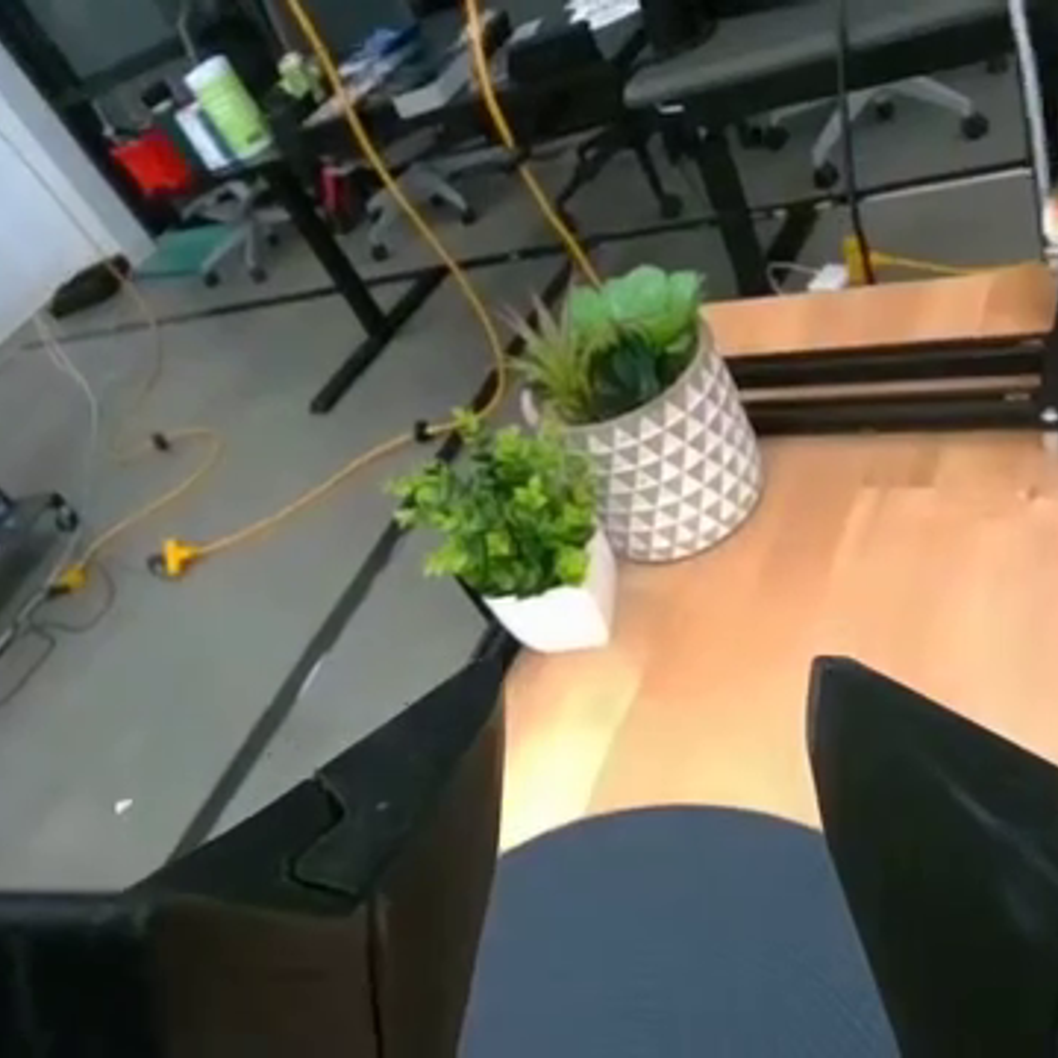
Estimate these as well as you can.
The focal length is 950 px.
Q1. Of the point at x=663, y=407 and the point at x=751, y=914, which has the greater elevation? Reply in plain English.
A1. Of the point at x=663, y=407 and the point at x=751, y=914, the point at x=663, y=407 is higher.

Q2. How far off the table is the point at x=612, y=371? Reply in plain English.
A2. Measured up from the table, the point at x=612, y=371 is at 137 mm.

